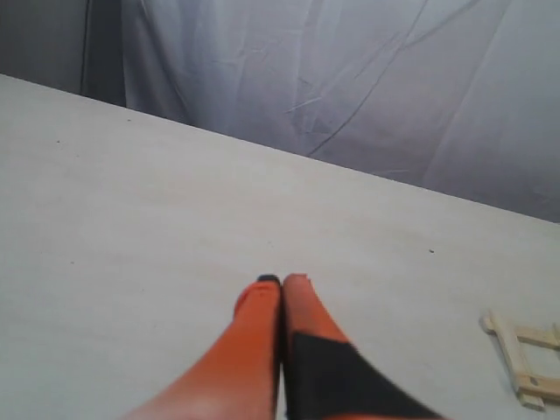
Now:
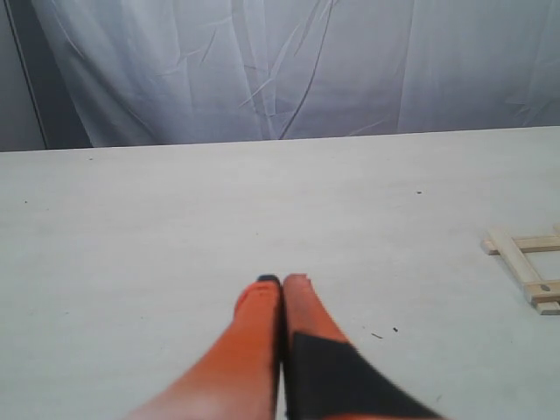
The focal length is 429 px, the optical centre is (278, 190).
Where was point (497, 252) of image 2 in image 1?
[494, 332]
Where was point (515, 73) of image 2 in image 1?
[549, 166]
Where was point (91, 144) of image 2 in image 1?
[125, 104]
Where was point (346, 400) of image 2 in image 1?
on the gripper
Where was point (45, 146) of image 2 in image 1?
[81, 92]
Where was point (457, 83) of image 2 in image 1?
[491, 158]
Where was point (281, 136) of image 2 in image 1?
[309, 154]
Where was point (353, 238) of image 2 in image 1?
[362, 276]
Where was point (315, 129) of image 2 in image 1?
[344, 158]
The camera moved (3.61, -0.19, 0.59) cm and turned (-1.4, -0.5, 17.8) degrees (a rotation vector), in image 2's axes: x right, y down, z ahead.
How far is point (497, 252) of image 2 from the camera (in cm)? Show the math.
Match in image 1: (494, 332)
Lens distortion: small
Corrected for the turn = (494, 332) rotated by (1.4, 0.5, -17.8) degrees = (529, 248)
Parallax in x = 529 - 497 = 32 px
Pixels from centre = 529 - 278 = 251 px
Depth = (focal length * move right - pixels from centre * move ahead) / parallax = (429 * 3.61 - 251 * 0.59) / 32 = (1548.69 - 148.09) / 32 = 1400.6 / 32 = 43.8 cm
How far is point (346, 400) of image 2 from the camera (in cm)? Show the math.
Match in image 1: it moves with the camera, so can't triangulate
Depth ≈ 6.4 cm
